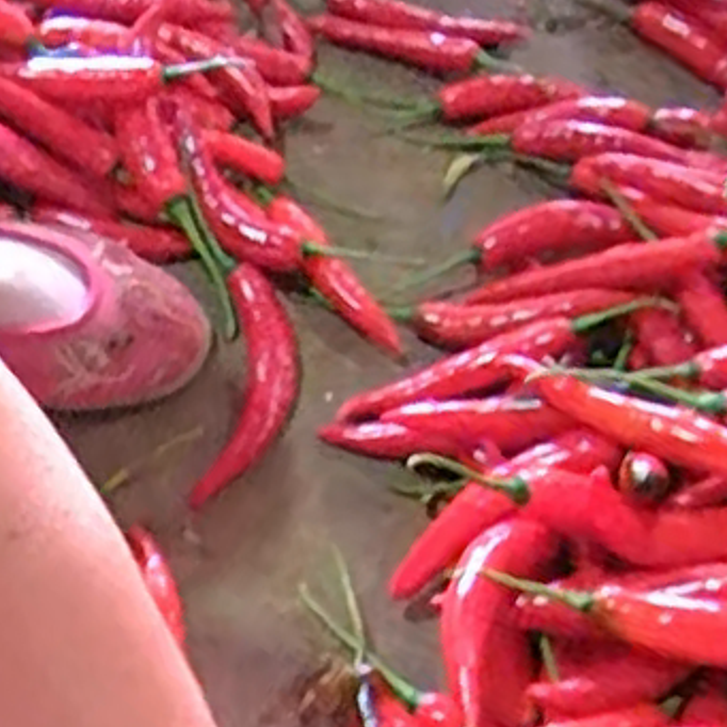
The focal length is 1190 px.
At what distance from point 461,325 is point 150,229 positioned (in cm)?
16.3

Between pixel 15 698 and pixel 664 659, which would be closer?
pixel 15 698

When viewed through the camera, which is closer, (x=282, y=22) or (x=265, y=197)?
(x=265, y=197)

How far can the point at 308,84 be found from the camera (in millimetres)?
674

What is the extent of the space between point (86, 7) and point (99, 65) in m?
0.059

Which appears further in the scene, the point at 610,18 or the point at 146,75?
the point at 610,18

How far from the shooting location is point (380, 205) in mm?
627

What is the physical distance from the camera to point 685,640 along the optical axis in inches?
16.54

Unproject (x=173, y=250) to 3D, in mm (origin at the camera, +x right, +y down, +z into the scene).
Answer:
(-96, -57, 595)

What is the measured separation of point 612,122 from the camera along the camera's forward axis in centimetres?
64.5

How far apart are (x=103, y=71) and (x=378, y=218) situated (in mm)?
163

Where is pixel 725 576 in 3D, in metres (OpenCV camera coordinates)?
(0.127, 0.074, 0.436)

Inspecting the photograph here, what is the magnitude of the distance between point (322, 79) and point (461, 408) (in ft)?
0.866

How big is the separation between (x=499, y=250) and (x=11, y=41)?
279mm

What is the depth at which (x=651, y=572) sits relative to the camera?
1.461 feet

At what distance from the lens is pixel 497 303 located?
57.9 cm

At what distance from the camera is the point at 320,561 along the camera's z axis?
0.507 m

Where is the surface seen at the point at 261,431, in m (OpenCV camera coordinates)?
(-0.047, 0.031, 0.543)

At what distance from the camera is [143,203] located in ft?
1.948

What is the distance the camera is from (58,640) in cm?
20.4

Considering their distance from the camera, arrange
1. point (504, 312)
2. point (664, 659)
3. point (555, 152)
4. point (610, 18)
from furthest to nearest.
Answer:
point (610, 18)
point (555, 152)
point (504, 312)
point (664, 659)

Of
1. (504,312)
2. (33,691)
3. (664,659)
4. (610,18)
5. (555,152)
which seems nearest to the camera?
(33,691)

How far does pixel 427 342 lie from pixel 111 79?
21.3 centimetres
